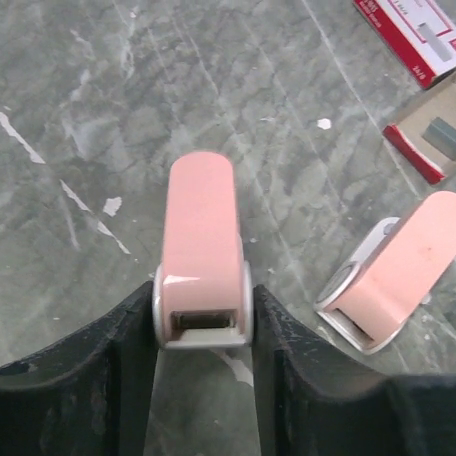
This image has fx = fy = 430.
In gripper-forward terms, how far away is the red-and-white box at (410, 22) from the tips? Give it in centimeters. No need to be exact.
About 16 centimeters.

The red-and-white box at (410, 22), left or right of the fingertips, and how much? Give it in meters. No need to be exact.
Probably 0.11 meters to the right.

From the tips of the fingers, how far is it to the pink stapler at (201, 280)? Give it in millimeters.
It's 36 millimeters.

